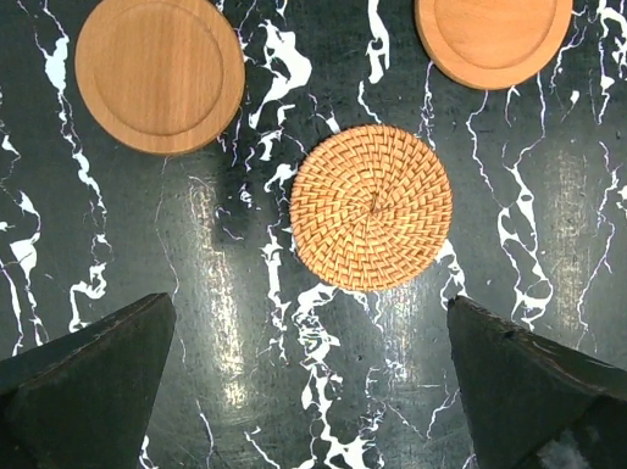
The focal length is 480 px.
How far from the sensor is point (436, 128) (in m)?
0.283

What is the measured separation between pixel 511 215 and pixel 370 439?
6.82 inches

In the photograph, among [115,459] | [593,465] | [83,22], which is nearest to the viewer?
[593,465]

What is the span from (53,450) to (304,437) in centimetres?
25.1

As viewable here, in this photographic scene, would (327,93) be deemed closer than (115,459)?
No

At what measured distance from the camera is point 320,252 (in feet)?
0.933

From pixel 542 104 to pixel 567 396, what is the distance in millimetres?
252

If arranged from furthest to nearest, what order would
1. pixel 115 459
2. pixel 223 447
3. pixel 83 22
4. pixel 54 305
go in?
pixel 223 447
pixel 54 305
pixel 83 22
pixel 115 459

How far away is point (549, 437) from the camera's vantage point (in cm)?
8.3

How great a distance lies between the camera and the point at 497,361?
10.7cm

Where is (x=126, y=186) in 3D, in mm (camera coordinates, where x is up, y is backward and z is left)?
(27, -275, 108)

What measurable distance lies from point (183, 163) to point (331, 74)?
0.324 ft

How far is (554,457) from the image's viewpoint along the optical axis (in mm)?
81

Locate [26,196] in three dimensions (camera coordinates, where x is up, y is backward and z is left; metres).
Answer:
(0.022, -0.271, 0.165)

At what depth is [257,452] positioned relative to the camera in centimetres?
31.0

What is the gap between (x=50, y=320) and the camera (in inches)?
11.19

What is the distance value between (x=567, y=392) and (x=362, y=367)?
0.236 metres

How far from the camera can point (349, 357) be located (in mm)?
304

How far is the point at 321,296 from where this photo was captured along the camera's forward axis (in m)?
0.295

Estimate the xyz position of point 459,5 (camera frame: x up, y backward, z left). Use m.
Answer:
(0.128, -0.266, -0.081)

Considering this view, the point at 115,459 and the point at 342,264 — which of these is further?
the point at 342,264

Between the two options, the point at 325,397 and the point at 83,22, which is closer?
the point at 83,22

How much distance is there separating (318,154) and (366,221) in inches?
1.90
